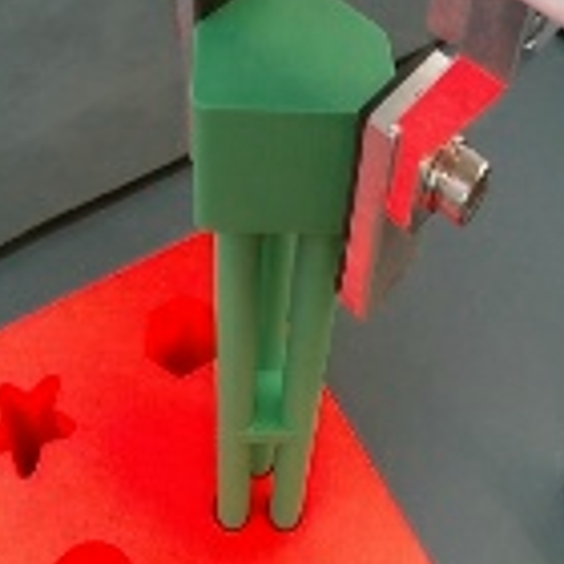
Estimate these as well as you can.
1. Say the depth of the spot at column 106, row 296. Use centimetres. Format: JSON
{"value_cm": 28.2}
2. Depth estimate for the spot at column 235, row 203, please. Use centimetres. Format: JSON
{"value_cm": 13.4}
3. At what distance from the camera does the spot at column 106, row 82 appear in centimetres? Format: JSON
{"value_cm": 37.7}
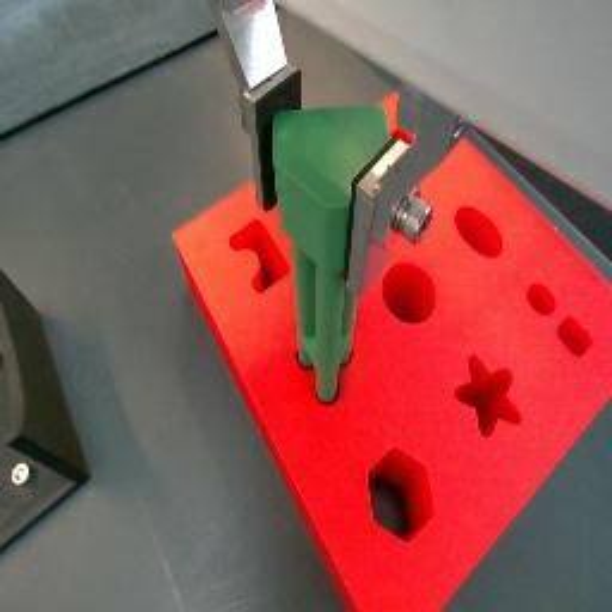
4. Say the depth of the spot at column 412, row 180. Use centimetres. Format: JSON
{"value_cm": 10.5}
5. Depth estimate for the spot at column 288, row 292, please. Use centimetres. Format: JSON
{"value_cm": 23.8}
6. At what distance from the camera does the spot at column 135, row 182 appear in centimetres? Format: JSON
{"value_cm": 33.9}
